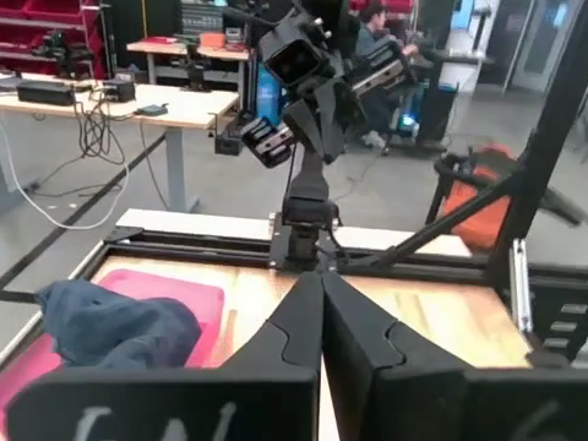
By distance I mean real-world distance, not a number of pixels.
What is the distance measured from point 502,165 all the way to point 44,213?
2.898 metres

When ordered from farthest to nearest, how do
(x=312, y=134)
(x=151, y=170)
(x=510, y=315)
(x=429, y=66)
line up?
(x=429, y=66)
(x=151, y=170)
(x=510, y=315)
(x=312, y=134)

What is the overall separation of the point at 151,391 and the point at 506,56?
18.068ft

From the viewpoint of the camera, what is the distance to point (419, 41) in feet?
13.441

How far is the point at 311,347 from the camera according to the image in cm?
6.6

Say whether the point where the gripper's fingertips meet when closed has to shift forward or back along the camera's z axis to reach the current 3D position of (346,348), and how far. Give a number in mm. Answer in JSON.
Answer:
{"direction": "back", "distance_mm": 33}

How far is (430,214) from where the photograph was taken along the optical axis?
9.180 feet

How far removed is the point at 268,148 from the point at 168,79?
4.397 meters

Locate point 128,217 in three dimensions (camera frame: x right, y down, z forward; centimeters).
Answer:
(-36.8, -0.7, 86.9)

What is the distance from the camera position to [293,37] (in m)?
0.372

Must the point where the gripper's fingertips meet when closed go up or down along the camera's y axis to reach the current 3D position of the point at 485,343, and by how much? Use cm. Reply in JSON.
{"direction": "down", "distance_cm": 17.3}

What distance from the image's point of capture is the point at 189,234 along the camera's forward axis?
2.635 feet

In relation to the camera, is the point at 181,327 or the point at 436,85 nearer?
the point at 181,327

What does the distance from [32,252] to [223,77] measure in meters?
2.857

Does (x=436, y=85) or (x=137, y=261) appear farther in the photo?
(x=436, y=85)

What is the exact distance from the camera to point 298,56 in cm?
38.7

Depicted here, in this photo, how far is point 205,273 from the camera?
721 millimetres

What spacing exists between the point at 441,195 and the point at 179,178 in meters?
1.732

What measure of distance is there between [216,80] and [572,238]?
360.3 cm

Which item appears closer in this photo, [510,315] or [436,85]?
[510,315]

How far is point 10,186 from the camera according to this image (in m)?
2.629

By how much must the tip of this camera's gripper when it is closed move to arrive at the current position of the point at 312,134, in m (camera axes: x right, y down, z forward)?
(0.010, -0.102, 0.270)

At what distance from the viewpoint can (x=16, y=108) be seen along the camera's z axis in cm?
186.4

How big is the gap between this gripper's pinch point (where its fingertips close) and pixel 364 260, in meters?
0.663

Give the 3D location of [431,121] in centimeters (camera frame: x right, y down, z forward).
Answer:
(142.0, -101.7, 412.7)

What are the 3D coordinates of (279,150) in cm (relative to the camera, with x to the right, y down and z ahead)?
(-1.6, -7.9, 45.0)

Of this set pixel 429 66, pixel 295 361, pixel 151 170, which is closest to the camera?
pixel 295 361
